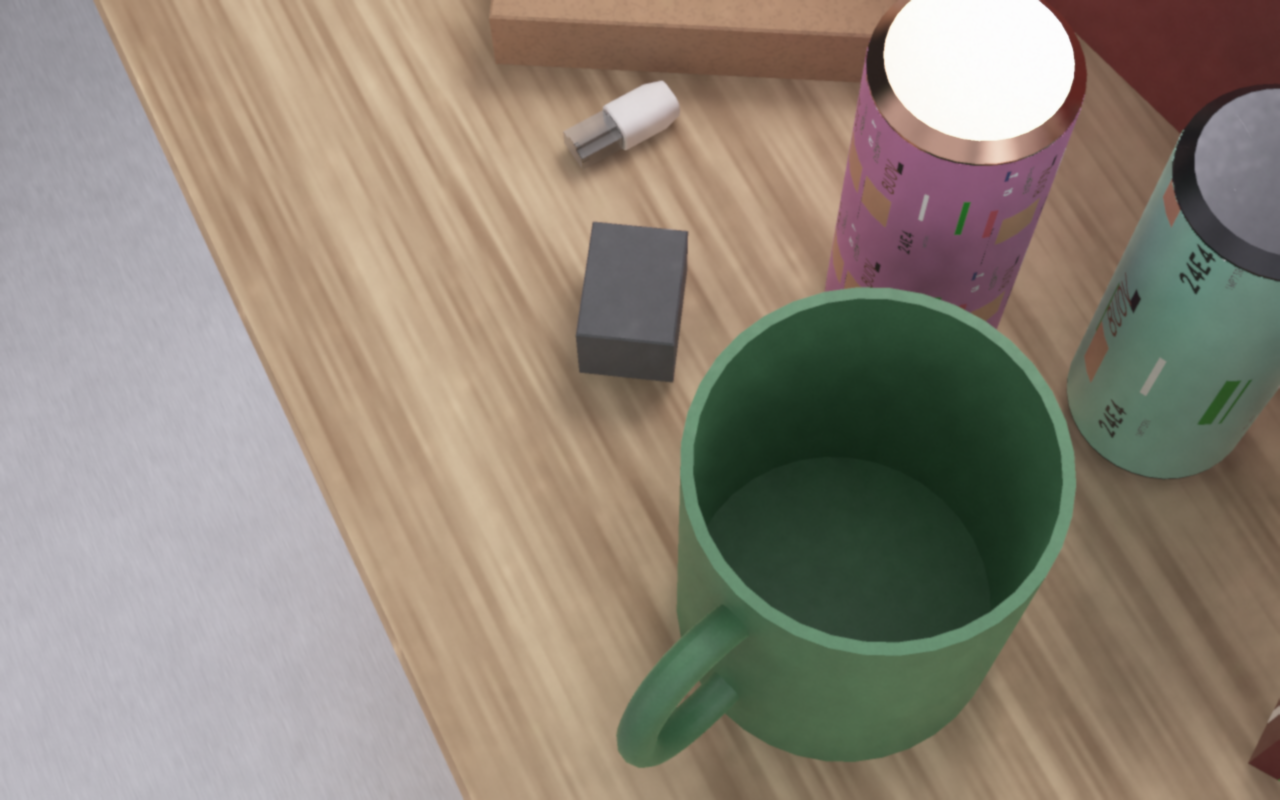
The scene depth at the mug at (854, 528) is 54 centimeters.
In the comparison between the can at (955, 148) and the plug at (622, 123), the closer to the camera is the can.
Going straight from the plug at (622, 123) to the can at (955, 148) covers 17 centimeters.
The 3D distance between the block at (632, 301) and the mug at (854, 528) comes to 9 centimeters.
